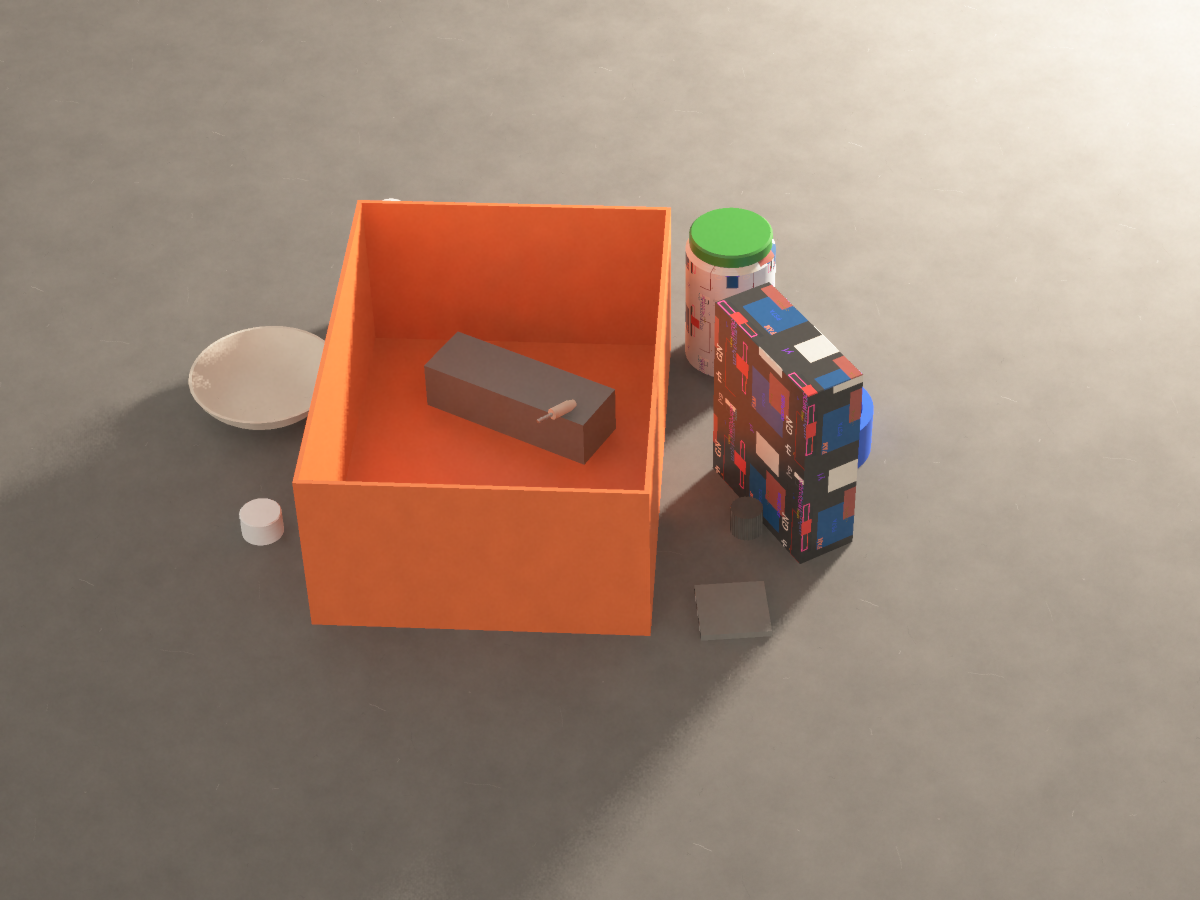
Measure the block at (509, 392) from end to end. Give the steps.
True span ≈ 18.9 cm
Opposite edges: (427, 362), (612, 431)
Apparent span = √((612 − 427)² + (431 − 362)²) = 197 px
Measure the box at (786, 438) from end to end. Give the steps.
True span ≈ 22.5 cm
Opposite edges: (785, 547), (789, 302)
Apparent span = √((789 − 785)² + (547 − 302)²) = 245 px
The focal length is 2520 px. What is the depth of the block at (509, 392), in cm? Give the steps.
Depth = focal length × true span ÷ apparent span = 2520 × 18.9 ÷ 197 = 241.8 cm
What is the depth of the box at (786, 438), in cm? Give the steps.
Depth = focal length × true span ÷ apparent span = 2520 × 22.5 ÷ 245 = 231.4 cm
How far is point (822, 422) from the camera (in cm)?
216.9
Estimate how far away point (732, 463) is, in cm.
232.6
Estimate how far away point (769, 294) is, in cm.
224.3
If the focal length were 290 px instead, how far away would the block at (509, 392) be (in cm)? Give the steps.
Depth = focal length × true span ÷ apparent span = 290 × 18.9 ÷ 197 = 27.8 cm
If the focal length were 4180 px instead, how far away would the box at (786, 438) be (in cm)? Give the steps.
Depth = focal length × true span ÷ apparent span = 4180 × 22.5 ÷ 245 = 383.9 cm
